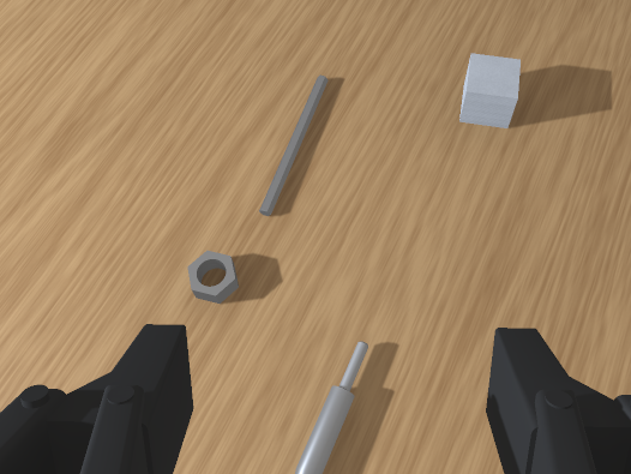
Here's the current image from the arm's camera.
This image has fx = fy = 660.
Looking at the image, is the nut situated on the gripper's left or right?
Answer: left
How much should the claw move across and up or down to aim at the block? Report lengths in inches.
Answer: Needs 2.3 inches to the right and 1.2 inches up to point at the block.
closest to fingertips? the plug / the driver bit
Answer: I'd say the plug.
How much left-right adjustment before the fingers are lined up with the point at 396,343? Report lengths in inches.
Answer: For the point at 396,343: 0.8 inches to the right.
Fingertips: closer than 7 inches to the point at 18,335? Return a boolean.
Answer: True
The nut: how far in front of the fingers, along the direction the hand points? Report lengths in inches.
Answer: Still 3.8 inches.
